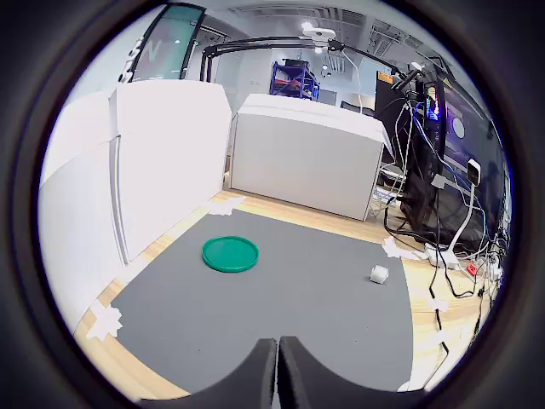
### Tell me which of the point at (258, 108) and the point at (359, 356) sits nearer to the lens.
point at (359, 356)

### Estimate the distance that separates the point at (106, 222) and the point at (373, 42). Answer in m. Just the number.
5.495

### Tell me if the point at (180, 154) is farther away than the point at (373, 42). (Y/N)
N

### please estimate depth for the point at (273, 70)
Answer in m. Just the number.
4.004

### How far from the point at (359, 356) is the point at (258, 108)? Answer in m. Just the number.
0.528

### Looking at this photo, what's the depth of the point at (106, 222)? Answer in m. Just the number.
0.223

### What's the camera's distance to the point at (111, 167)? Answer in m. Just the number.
0.216

